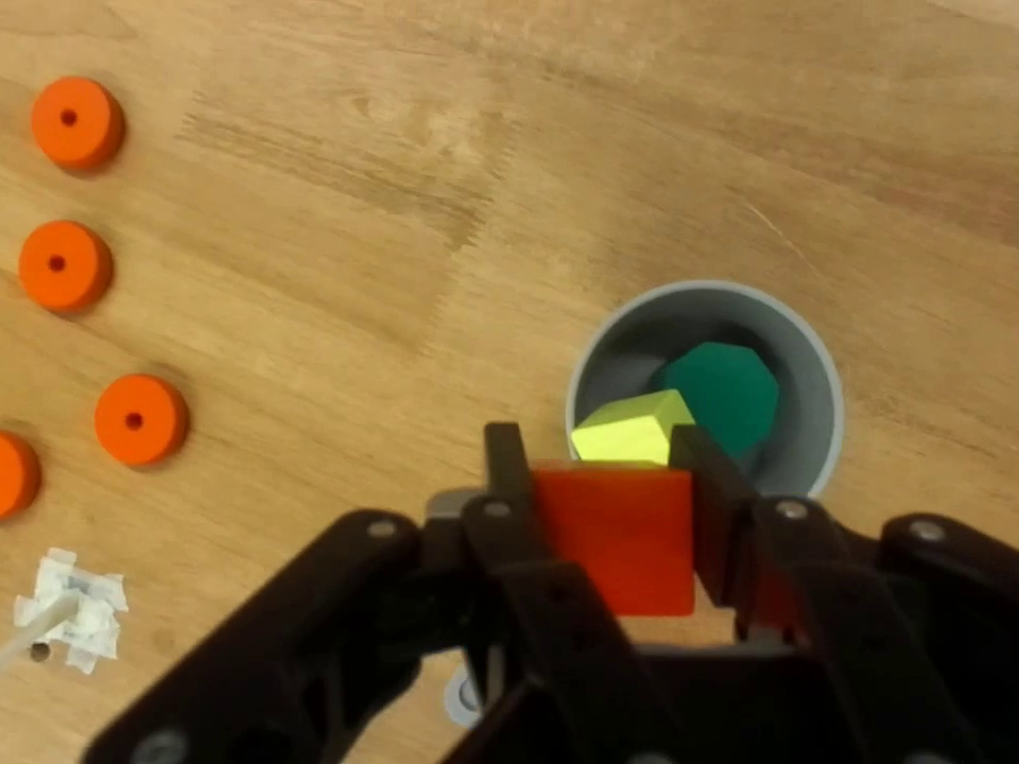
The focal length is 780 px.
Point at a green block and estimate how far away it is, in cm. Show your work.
Position in the image: (722, 394)
Opposite edges: (686, 352), (771, 429)
Size in pixels = √((771 - 686)² + (429 - 352)²) = 115 px
Physical size ≈ 3.8 cm
Distance from the camera = focal length · physical size / size in pixels = 780 · 3.8 / 115 = 25.8 cm
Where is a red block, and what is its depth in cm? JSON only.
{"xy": [616, 543], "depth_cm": 14.9}
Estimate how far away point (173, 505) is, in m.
0.327
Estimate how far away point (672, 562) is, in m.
0.148
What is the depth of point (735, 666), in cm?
9.4
